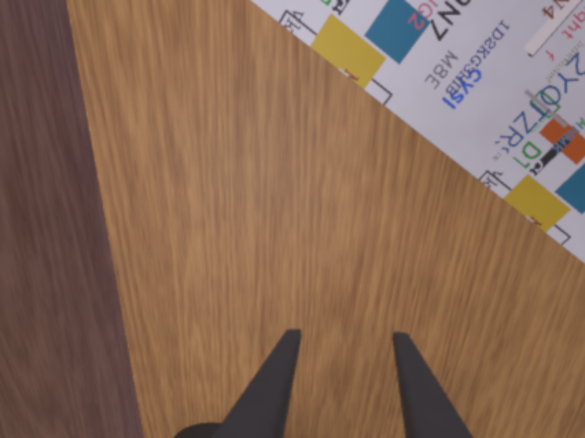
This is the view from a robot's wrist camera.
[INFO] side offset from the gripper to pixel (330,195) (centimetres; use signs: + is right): -1.1
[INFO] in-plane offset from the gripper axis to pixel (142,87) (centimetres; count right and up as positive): -10.5, 6.3
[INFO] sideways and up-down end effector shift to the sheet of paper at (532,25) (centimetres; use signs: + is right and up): 8.0, 8.9
